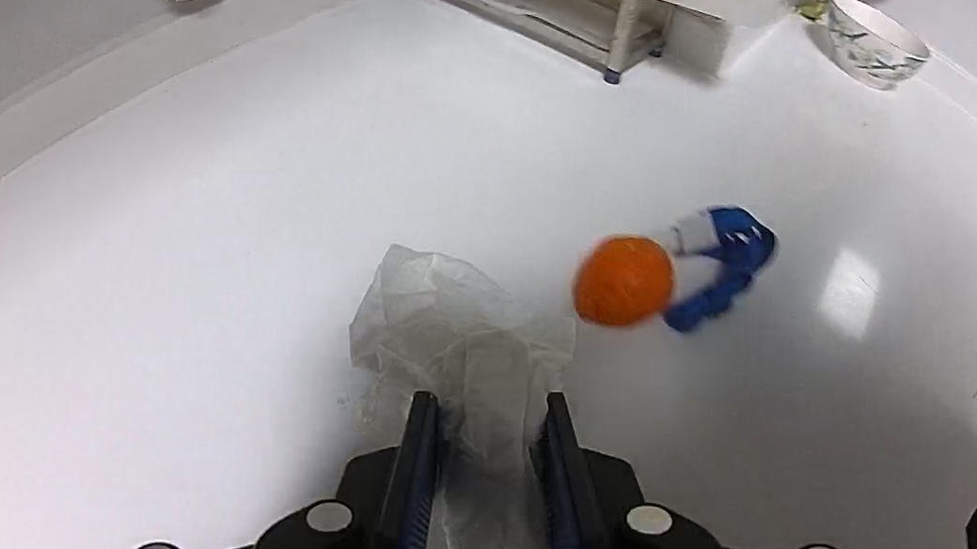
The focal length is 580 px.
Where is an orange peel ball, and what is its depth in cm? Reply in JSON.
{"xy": [622, 281], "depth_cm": 23.4}
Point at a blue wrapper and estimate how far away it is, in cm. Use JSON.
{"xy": [724, 265], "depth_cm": 26.0}
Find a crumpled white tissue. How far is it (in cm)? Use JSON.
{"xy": [456, 336], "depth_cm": 13.7}
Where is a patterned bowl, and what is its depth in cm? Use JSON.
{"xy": [876, 44], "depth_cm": 41.8}
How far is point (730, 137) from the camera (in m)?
0.358
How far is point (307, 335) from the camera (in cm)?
22.7
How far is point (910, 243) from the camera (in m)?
0.314
